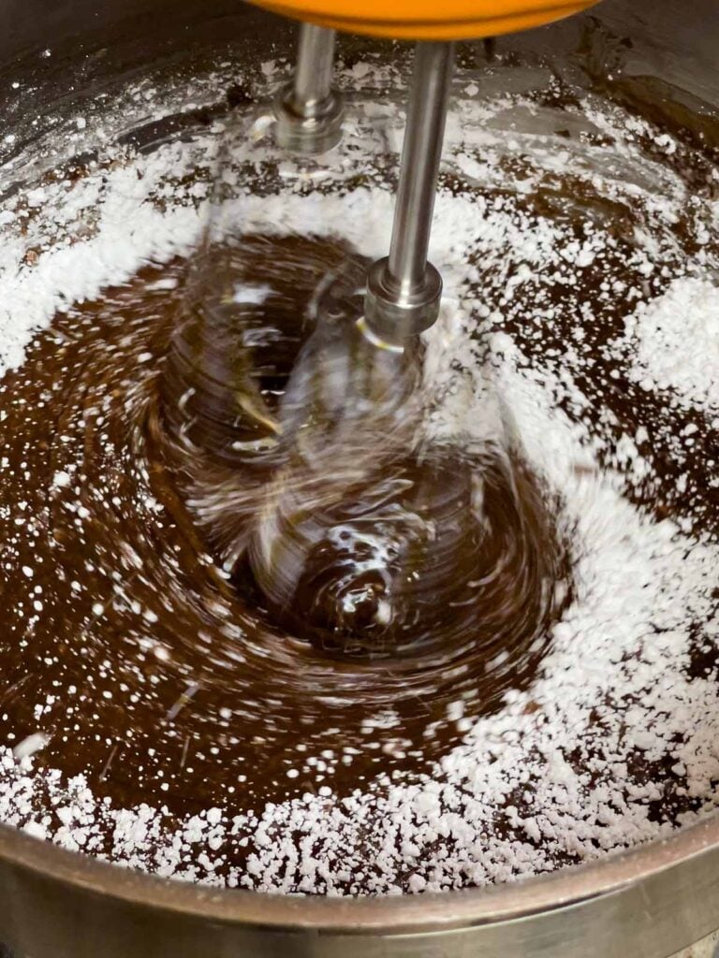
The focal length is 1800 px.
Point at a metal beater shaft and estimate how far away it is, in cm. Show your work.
Pixel: (413, 209)
Endpoints: (396, 341), (436, 45)
Span in pixels = √((436 − 396)² + (341 − 45)²) = 299 px
True span ≈ 6.5 cm
Distance = focal length × true span ÷ span in pixels = 1800 × 6.5 ÷ 299 = 39.1 cm
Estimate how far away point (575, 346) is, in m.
0.48
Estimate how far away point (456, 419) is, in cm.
45.9
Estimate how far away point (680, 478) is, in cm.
45.2
